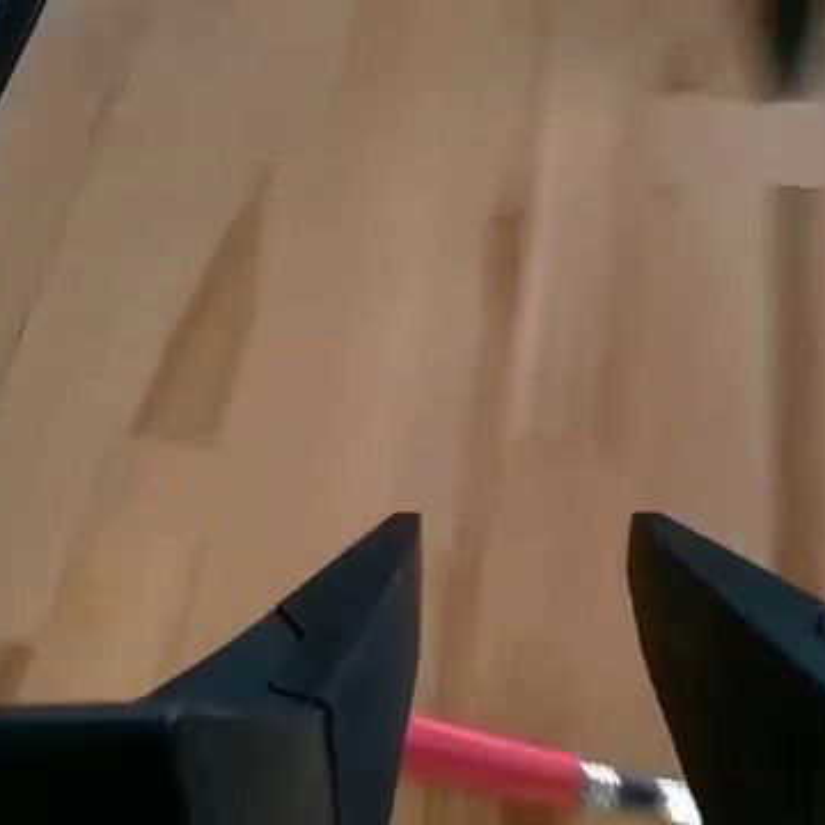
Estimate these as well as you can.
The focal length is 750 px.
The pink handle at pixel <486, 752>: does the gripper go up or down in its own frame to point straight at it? Down.
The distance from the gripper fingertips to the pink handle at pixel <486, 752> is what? Approximately 11.7 centimetres.
